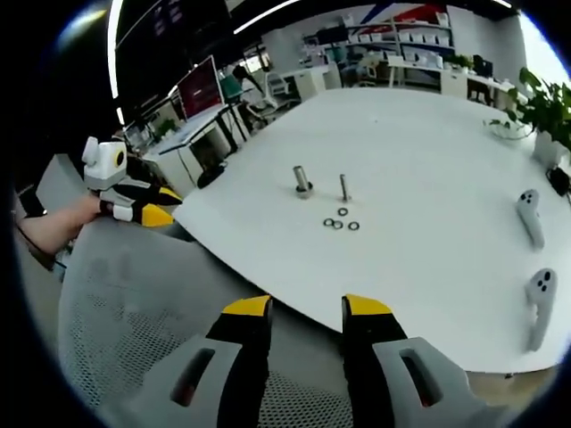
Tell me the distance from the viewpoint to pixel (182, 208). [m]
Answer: 0.546 meters
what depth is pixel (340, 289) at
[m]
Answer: 0.243 meters
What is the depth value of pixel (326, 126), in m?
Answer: 0.611 meters
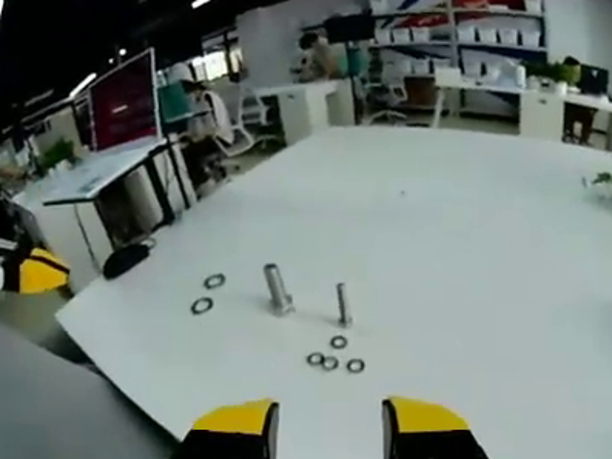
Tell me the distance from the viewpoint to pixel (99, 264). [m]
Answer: 1.910 meters
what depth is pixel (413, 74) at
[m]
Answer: 4.780 meters
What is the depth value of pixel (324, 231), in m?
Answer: 0.565 meters
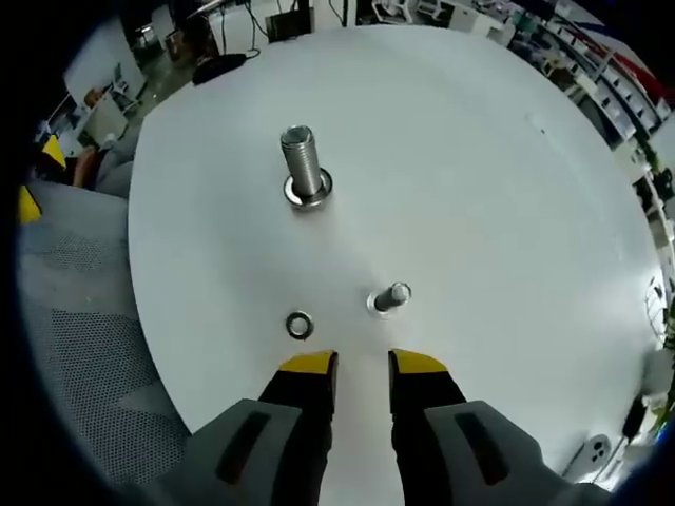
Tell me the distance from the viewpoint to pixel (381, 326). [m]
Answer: 0.144 meters
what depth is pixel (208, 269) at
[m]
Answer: 0.152 meters
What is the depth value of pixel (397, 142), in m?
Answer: 0.194 meters
